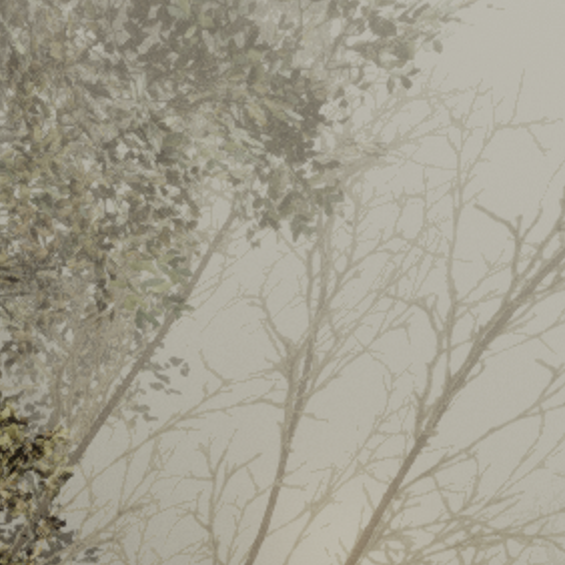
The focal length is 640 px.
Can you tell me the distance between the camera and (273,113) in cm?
648

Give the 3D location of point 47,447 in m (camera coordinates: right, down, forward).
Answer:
(-1.16, 0.82, 2.92)

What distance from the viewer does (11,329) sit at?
6.84 m

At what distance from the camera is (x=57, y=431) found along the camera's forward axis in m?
3.09

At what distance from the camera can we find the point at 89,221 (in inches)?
230

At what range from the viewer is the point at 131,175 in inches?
261

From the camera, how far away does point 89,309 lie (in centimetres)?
603

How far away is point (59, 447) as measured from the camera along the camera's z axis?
8101mm

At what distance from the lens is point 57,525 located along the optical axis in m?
3.67

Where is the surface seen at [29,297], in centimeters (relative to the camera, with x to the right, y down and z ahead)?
(-431, 27, 1033)

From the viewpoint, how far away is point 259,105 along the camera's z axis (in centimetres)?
650

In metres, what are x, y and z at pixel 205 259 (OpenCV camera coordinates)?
(-1.16, -0.27, 9.22)

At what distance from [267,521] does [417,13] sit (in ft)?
19.0
